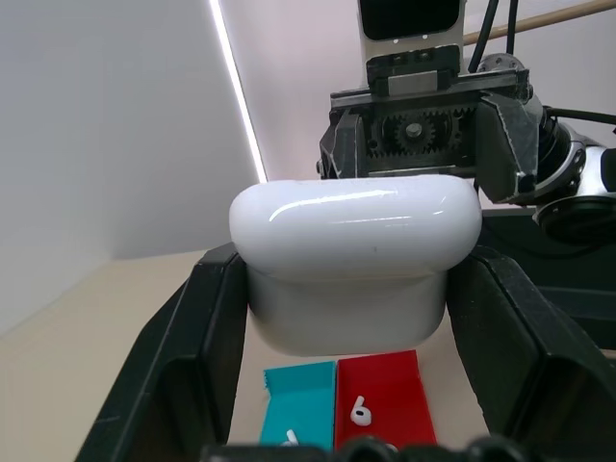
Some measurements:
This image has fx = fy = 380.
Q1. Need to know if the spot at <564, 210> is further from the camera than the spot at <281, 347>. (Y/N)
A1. Y

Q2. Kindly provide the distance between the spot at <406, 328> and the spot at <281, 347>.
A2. 3.2 centimeters

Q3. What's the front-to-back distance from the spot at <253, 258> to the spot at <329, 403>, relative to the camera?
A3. 24.9 centimeters

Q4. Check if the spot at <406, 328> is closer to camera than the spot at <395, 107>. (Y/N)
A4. Y

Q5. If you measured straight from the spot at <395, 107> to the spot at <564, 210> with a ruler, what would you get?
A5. 22.0 centimeters

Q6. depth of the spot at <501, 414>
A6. 6.7 centimeters

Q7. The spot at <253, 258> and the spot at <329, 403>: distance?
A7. 28.8 centimeters

